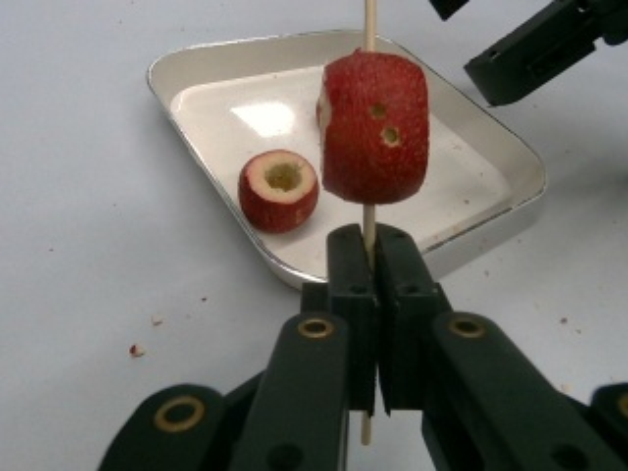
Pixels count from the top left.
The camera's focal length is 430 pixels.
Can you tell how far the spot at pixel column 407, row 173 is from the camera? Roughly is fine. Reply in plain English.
The z-distance from the camera to the spot at pixel column 407, row 173 is 7 cm.
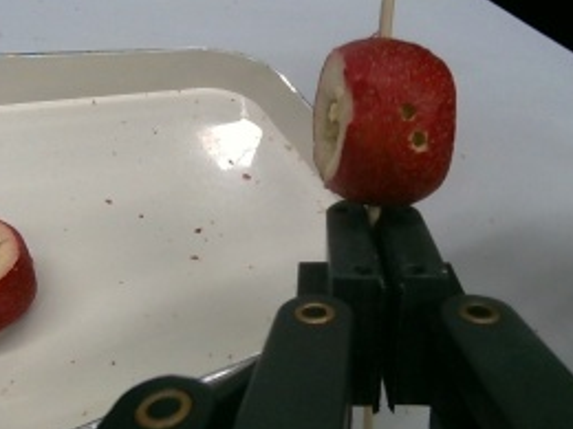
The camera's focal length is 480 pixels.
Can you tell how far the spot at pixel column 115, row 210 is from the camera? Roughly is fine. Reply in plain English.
The z-distance from the camera to the spot at pixel column 115, row 210 is 16 cm.
